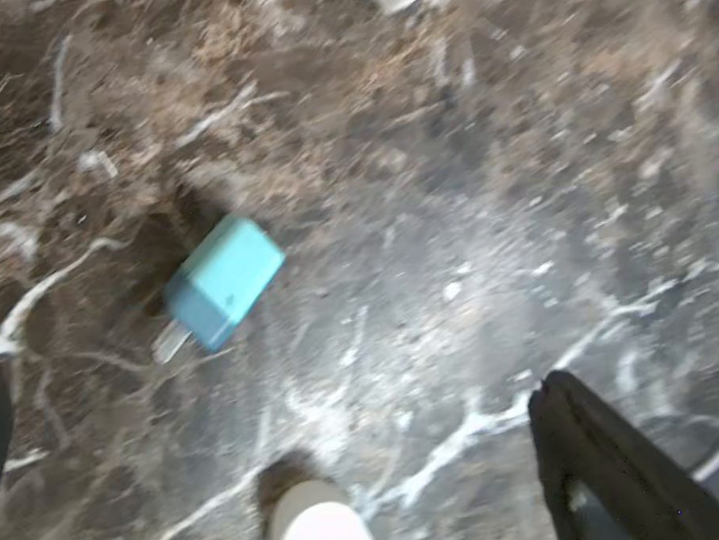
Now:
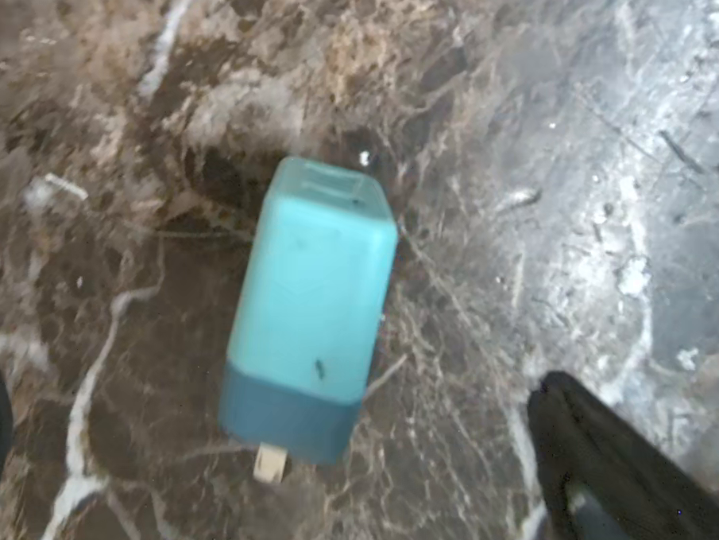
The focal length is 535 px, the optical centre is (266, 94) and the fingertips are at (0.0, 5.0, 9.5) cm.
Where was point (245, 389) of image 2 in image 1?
[191, 292]
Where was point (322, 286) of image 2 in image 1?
[246, 263]
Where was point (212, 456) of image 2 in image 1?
[98, 361]
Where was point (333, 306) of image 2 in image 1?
[247, 274]
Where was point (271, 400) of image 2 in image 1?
[201, 302]
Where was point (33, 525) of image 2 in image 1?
out of view
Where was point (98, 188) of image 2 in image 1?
[124, 174]
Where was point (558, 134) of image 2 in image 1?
[346, 271]
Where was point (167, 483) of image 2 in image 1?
[60, 366]
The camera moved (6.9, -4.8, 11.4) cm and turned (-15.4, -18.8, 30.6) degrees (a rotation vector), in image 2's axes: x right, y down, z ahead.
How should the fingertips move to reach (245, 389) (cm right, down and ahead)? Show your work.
In image 1: (191, 292)
Lens distortion: small
With the camera's turn undone = (191, 292) rotated by (15.4, 18.8, -30.6) degrees = (432, 113)
Parallax in y = 113 - 389 = -276 px
Pixels from centre = 113 - 94 = 19 px
Depth = (focal length * move down - pixels from centre * move ahead) / parallax = (535 * (-4.8) - 19 * 11.4) / (-276) = (-2568 - 216.6) / (-276) = -2784.6 / (-276) = 10.1 cm
Right of the camera ~ -0.4 cm
Down from the camera ~ 5.2 cm
Offset = (right, down, depth) - fingertips = (-0.4, 5.2, 10.1) - (0.0, 5.0, 9.5) = (-0.4, 0.2, 0.6) cm
Between the fingers? yes
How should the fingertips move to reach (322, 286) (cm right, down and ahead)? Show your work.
In image 1: (246, 263)
Lens distortion: small
With the camera's turn undone = (246, 263) rotated by (15.4, 18.8, -30.6) degrees = (470, 64)
Parallax in y = 64 - 286 = -222 px
Pixels from centre = 64 - 94 = -30 px
Depth = (focal length * move down - pixels from centre * move ahead) / parallax = (535 * (-4.8) - (-30) * 11.4) / (-222) = (-2568 - (-342)) / (-222) = -2226 / (-222) = 10.0 cm
Right of the camera ~ 1.0 cm
Down from the camera ~ 3.4 cm
Offset = (right, down, depth) - fingertips = (1.0, 3.4, 10.0) - (0.0, 5.0, 9.5) = (1.0, -1.6, 0.5) cm
Between the fingers? maybe
